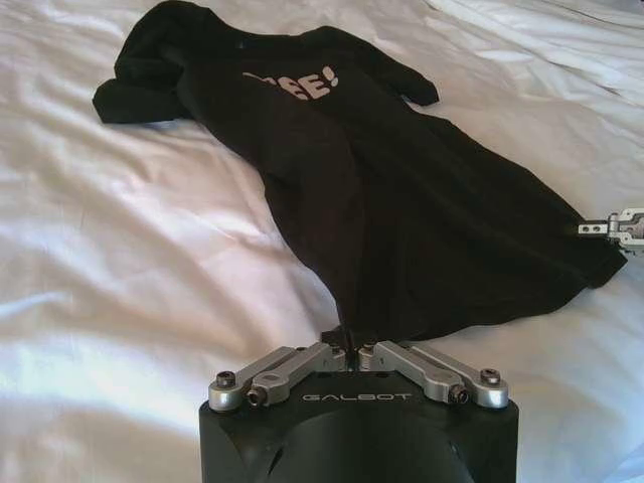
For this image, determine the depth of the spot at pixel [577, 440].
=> Looking through the camera, the spot at pixel [577, 440] is about 29.8 cm away.
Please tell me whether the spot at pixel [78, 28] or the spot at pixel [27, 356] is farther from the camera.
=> As for the spot at pixel [78, 28] and the spot at pixel [27, 356], the farther away is the spot at pixel [78, 28].
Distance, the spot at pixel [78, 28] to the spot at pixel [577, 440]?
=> Measured in 3D, the distance from the spot at pixel [78, 28] to the spot at pixel [577, 440] is 89.9 cm.
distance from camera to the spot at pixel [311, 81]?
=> The estimated depth of the spot at pixel [311, 81] from the camera is 62.5 cm.
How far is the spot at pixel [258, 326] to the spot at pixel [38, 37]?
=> A straight line from the spot at pixel [258, 326] to the spot at pixel [38, 37] would be 66.2 cm long.
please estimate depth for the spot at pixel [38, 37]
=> Seen from the camera, the spot at pixel [38, 37] lies at a depth of 63.3 cm.
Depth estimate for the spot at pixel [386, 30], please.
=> By my estimate, the spot at pixel [386, 30] is 87.8 cm from the camera.
